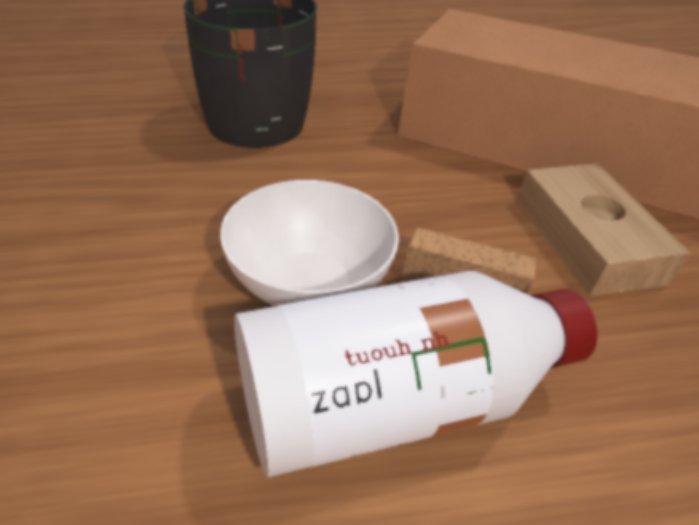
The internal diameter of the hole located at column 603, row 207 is 2.2 cm.
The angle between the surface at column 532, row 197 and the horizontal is 90°.
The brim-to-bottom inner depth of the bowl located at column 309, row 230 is 3.1 cm.
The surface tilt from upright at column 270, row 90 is 4°.
